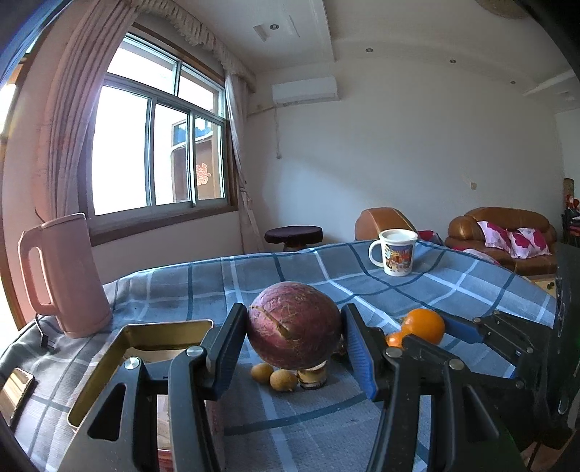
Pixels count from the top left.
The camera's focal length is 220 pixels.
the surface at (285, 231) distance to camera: 2.4 meters
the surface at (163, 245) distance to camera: 1.4 meters
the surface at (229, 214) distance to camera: 2.4 meters
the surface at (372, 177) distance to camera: 2.4 meters
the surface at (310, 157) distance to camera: 2.5 meters
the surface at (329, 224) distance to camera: 2.7 meters
